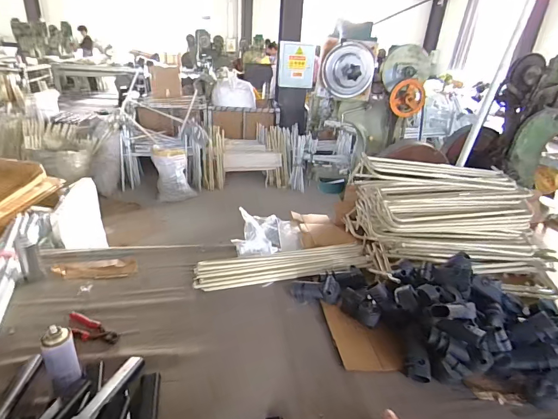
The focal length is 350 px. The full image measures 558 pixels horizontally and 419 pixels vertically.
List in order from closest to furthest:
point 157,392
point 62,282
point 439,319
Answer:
point 157,392, point 439,319, point 62,282

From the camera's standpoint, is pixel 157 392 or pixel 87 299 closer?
pixel 157 392

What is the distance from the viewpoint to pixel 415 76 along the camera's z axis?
1.66 m

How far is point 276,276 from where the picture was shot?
1289 millimetres

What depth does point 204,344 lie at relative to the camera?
3.340 feet

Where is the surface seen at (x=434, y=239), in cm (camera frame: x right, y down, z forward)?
(72.0, 13.9, 160.4)

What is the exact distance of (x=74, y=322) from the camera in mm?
1044

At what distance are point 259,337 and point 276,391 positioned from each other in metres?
0.18

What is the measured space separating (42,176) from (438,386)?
2.03 meters

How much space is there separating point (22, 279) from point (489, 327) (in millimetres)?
1513

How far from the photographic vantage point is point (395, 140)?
185.6 centimetres

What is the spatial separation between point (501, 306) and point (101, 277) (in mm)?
1361

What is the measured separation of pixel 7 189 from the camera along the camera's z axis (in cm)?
174.1

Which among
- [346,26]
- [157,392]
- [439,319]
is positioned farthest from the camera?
[346,26]

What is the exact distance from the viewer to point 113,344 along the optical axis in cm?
99.8

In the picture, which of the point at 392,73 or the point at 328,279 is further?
the point at 392,73

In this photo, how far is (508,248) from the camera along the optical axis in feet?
4.58

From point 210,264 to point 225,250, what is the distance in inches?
5.82

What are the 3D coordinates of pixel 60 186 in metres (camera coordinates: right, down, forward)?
(-1.219, -0.129, 1.934)

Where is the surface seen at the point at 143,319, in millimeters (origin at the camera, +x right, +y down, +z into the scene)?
(-432, 349, 1105)

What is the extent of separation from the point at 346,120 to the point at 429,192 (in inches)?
23.38

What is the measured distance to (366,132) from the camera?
183.0 centimetres

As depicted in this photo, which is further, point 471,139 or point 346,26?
point 471,139
